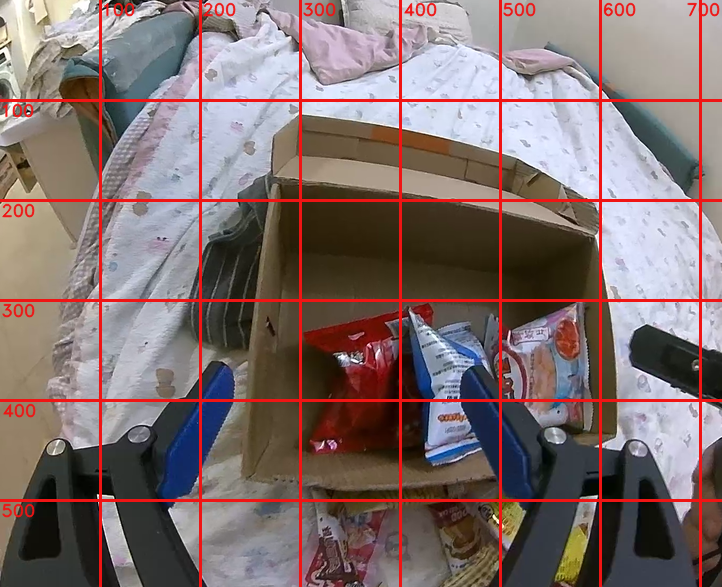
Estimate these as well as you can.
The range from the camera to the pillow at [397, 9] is 0.985m.
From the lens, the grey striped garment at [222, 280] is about 0.263m away.
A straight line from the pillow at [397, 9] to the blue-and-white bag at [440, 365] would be 1.464m long.
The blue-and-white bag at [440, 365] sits 0.210m from the camera.
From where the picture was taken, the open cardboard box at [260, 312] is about 0.174m away.
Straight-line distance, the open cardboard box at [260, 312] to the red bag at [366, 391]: 0.098m.
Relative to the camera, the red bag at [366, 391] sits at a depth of 0.226m.
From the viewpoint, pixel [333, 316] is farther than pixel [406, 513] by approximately 0.064m.
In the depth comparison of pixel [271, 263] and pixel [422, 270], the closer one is pixel [271, 263].
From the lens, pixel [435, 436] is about 0.189m away.
